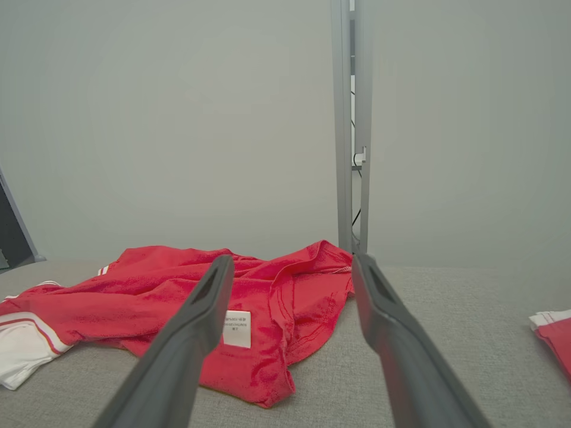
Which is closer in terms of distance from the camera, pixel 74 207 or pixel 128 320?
pixel 128 320

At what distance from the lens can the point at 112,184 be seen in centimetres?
78.4

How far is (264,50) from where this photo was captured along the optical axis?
24.24 inches

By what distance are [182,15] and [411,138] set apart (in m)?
0.53

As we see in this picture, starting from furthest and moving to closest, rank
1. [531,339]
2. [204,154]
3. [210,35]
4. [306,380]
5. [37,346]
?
1. [204,154]
2. [210,35]
3. [37,346]
4. [531,339]
5. [306,380]

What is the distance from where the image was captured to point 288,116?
647 millimetres

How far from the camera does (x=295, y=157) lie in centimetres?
67.3

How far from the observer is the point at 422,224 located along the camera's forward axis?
66.6 centimetres

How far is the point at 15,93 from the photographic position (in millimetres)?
746

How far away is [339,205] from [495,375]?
498 millimetres

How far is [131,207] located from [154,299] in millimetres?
570

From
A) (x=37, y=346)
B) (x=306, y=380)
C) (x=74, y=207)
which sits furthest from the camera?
(x=74, y=207)

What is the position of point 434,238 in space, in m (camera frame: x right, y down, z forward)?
(0.344, 0.056, 0.669)

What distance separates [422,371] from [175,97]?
2.423ft

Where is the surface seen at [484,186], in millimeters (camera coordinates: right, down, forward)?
(415, -57, 606)

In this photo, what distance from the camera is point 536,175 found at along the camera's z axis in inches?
22.65

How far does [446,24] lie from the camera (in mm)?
538

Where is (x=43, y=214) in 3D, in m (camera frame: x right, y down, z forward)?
(-0.716, 0.003, 0.863)

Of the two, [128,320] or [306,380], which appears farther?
[128,320]

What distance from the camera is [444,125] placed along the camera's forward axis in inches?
23.23

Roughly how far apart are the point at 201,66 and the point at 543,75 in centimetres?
65.6

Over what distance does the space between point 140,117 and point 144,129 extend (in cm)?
2.6

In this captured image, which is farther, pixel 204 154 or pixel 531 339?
pixel 204 154
